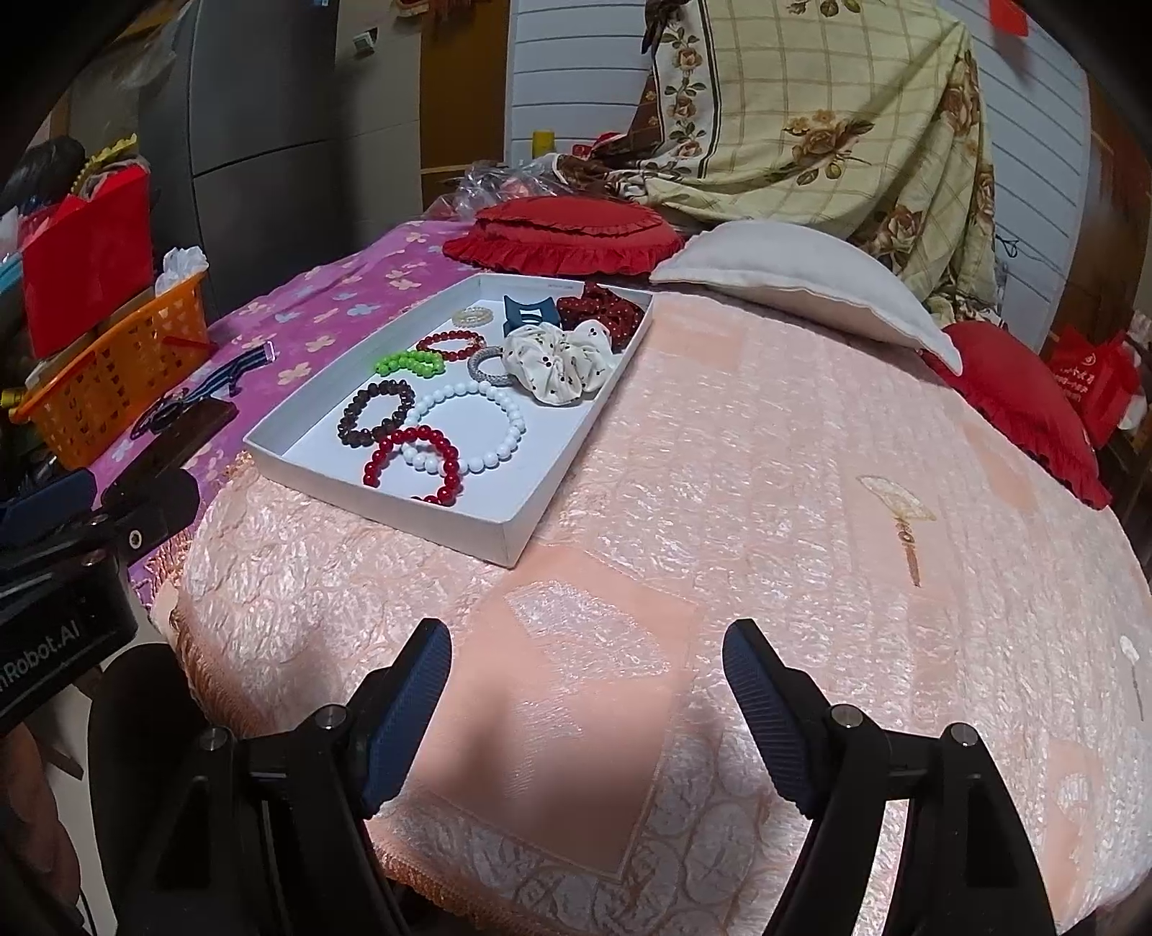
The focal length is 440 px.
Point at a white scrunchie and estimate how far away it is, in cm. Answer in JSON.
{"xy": [558, 365], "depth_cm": 30.3}
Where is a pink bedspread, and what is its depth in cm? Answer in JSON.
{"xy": [590, 785], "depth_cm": 14.8}
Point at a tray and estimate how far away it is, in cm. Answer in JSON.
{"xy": [294, 446], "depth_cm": 27.7}
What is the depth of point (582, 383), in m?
0.309
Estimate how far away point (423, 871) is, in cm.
11.7
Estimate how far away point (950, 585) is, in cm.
21.9
